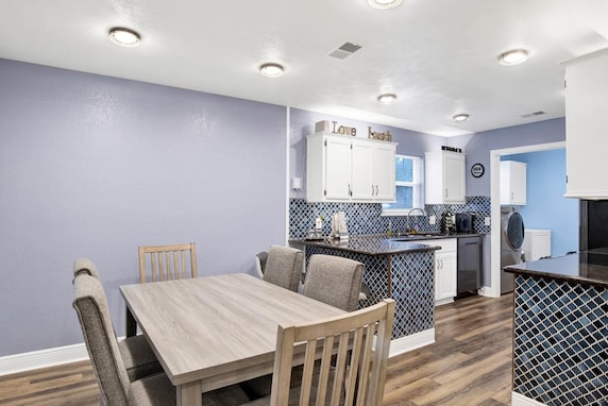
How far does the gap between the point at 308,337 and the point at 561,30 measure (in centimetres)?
250

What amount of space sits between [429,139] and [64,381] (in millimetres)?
5286

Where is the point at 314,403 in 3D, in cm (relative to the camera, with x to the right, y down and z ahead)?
(4, 82, 145)

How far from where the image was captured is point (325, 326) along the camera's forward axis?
1.04m

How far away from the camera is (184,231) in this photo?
3487 millimetres

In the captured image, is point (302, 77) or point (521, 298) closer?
point (521, 298)

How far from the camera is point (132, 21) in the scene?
2.23 m

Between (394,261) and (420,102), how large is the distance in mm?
1836

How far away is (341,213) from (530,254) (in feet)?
12.8

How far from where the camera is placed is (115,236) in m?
3.19

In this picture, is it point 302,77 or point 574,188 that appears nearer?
point 574,188

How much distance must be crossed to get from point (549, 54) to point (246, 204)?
294 centimetres

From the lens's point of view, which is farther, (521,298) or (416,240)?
(416,240)

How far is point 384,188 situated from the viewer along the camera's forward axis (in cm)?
454

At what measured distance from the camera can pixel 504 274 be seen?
5.20 metres

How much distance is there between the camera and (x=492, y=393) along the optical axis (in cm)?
242

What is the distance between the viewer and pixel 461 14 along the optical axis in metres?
2.06

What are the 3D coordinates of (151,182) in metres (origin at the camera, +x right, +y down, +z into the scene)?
(-1.41, -0.19, 3.35)

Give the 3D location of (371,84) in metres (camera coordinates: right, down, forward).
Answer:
(0.63, -1.10, 3.31)

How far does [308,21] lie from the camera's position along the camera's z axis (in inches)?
86.3

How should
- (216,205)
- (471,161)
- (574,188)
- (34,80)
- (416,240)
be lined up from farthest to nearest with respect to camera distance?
(471,161) > (416,240) > (216,205) > (34,80) > (574,188)

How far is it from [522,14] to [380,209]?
311 cm

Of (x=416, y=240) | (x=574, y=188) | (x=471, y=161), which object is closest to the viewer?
(x=574, y=188)
